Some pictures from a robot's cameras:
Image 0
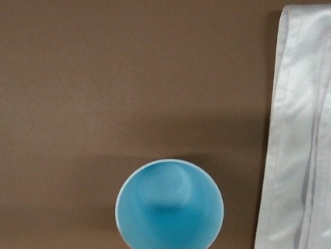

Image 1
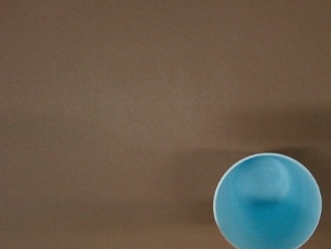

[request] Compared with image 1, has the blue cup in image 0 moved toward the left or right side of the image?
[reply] left
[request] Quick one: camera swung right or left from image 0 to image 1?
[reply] left
